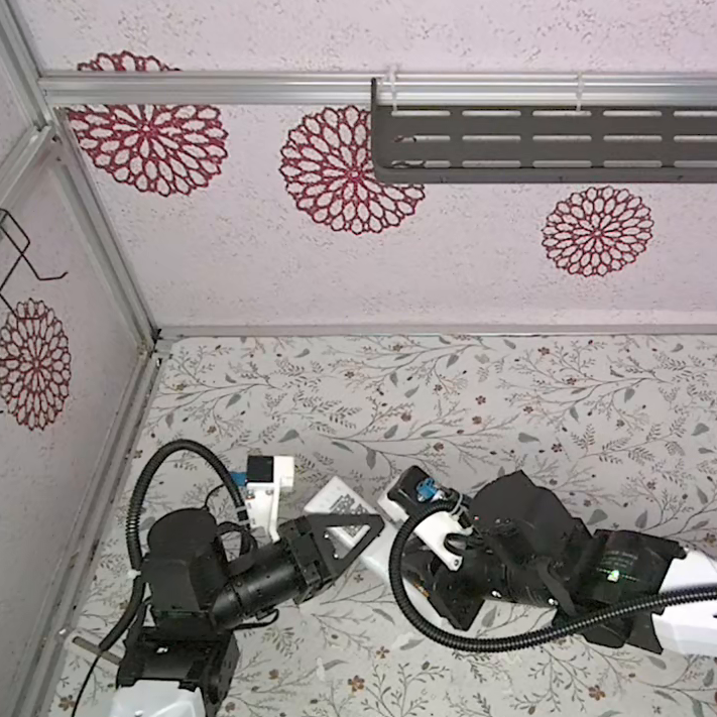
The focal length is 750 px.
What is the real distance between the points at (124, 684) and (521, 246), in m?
0.823
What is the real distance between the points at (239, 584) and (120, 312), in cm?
71.3
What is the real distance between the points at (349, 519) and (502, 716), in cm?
30.6
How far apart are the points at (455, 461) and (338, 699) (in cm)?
35.9
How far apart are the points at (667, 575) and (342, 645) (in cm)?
49.2
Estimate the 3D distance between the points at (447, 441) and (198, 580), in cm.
52.5
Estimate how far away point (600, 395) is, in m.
1.154
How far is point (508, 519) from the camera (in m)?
0.561
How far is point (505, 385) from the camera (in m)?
1.169
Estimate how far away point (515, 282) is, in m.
1.226
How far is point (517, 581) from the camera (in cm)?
61.7
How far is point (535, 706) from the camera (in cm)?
85.7
